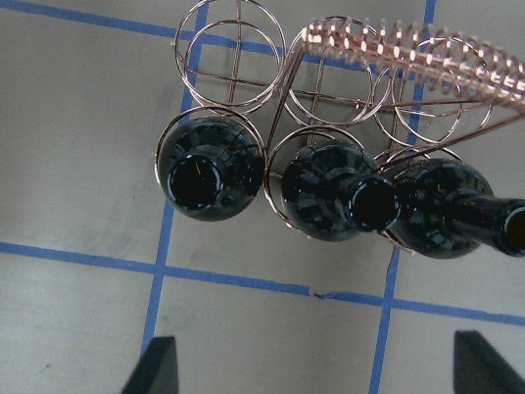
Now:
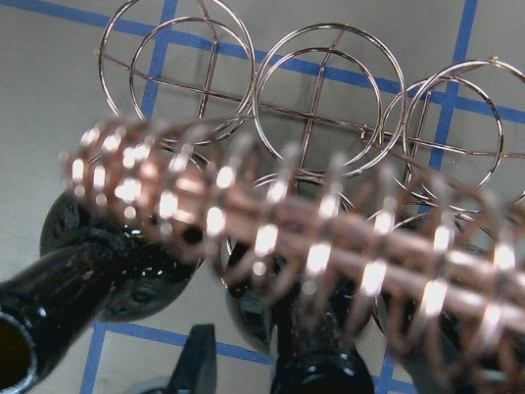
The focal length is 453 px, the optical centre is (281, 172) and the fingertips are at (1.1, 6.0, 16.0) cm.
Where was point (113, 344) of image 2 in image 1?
[170, 286]
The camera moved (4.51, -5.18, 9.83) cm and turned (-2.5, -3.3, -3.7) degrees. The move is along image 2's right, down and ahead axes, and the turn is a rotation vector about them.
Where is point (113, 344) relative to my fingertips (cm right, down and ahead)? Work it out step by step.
Same point in image 1: (170, 286)
Lens distortion: small
Corrected for the turn = (170, 286) rotated by (2.5, 3.3, 3.7) degrees = (192, 258)
Parallax in y = 258 - 344 = -86 px
Pixels from centre = 258 - 172 = 86 px
Depth = (focal length * move down - pixels from centre * move ahead) / parallax = (453 * (-5.18) - 86 * 9.83) / (-86) = (-2346.54 - 845.38) / (-86) = -3191.92 / (-86) = 37.1 cm
Right of the camera = (x - centre x) * depth / focal length = (113 - 281) * 37.1 / 453 = -13.8 cm
Down from the camera = (y - centre y) * depth / focal length = (344 - 172) * 37.1 / 453 = 14.1 cm
From the fingertips = (right, down, depth) - fingertips = (-13.8, 14.1, 37.1) - (1.1, 6.0, 16.0) = (-14.9, 8.1, 21.1) cm
Would the fingertips close on that exact spot? no
